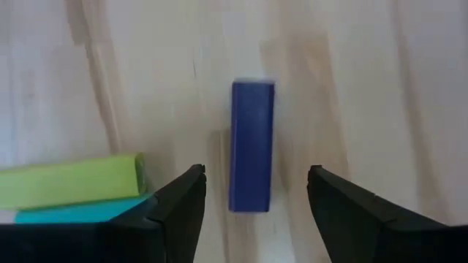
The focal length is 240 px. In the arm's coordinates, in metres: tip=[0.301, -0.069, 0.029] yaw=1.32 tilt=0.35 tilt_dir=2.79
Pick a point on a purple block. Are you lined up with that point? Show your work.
Purple block: pixel (251, 146)
Going straight down, the gripper lands at: (252, 168)
Offset right in the image ≈ 0.000 m
Offset up in the image ≈ 0.011 m
Image right, in the arm's axes = (cos(yaw), sin(yaw)) = (cos(1.32), sin(1.32)) = (0.248, 0.969)
Image up, in the arm's axes = (-sin(yaw), cos(yaw)) = (-0.969, 0.248)
Move = offset right · image right + offset up · image up = 0.000 · (0.248, 0.969) + 0.011 · (-0.969, 0.248) = (-0.011, 0.003) m
New position = tip + move = (0.301, -0.069) + (-0.011, 0.003) = (0.290, -0.066) m
Length of the move = √((-0.011)² + 0.003²) = 0.011 m
Lined up (within 0.02 m)? 0.011 < 0.02, so yes
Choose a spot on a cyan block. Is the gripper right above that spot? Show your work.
Cyan block: pixel (80, 212)
Going straight down, the gripper lands at: (252, 168)
Offset right in the image ≈ -0.096 m
Offset up in the image ≈ -0.026 m
Image right, in the arm's axes = (cos(yaw), sin(yaw)) = (cos(1.32), sin(1.32)) = (0.248, 0.969)
Image up, in the arm's axes = (-sin(yaw), cos(yaw)) = (-0.969, 0.248)
Move = offset right · image right + offset up · image up = -0.096 · (0.248, 0.969) + (-0.026) · (-0.969, 0.248) = (0.001, -0.099) m
New position = tip + move = (0.301, -0.069) + (0.001, -0.099) = (0.302, -0.168) m
Length of the move = √(0.001² + (-0.099)²) = 0.099 m
Lined up (within 0.02 m)? 0.099 ≥ 0.02, so no
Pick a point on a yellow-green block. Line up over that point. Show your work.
Yellow-green block: pixel (69, 181)
Going straight down, the gripper lands at: (252, 168)
Offset right in the image ≈ -0.102 m
Offset up in the image ≈ -0.008 m
Image right, in the arm's axes = (cos(yaw), sin(yaw)) = (cos(1.32), sin(1.32)) = (0.248, 0.969)
Image up, in the arm's axes = (-sin(yaw), cos(yaw)) = (-0.969, 0.248)
Move = offset right · image right + offset up · image up = -0.102 · (0.248, 0.969) + (-0.008) · (-0.969, 0.248) = (-0.018, -0.101) m
New position = tip + move = (0.301, -0.069) + (-0.018, -0.101) = (0.283, -0.170) m
Length of the move = √((-0.018)² + (-0.101)²) = 0.103 m
Lined up before the move (within 0.02 m)? 0.103 ≥ 0.02, so no
